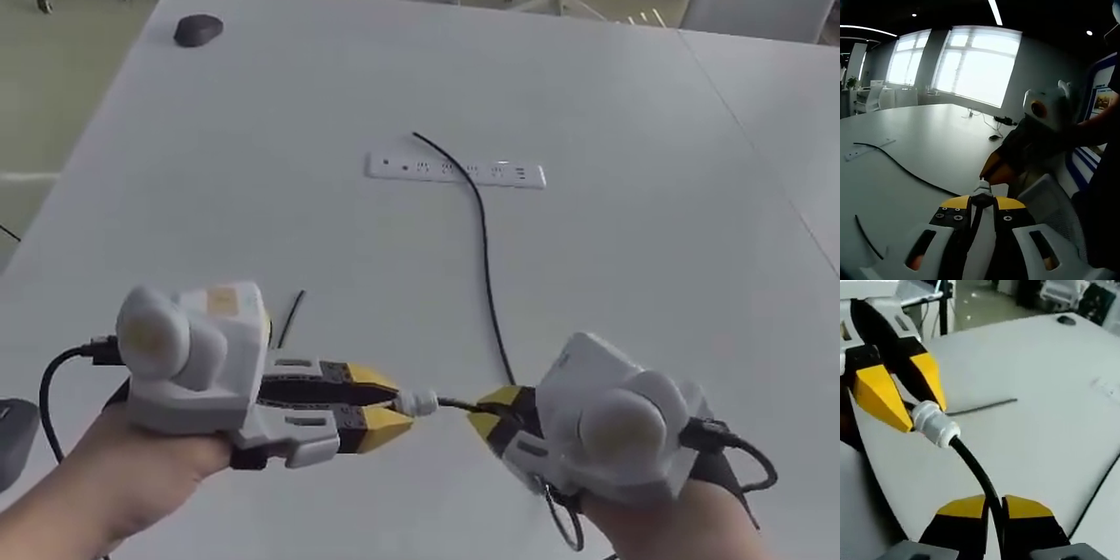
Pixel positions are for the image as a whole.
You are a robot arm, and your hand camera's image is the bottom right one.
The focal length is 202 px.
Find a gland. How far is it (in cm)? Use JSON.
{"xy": [936, 424], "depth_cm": 12.1}
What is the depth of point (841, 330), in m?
0.117
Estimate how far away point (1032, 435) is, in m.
0.387
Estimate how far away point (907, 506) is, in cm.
25.9
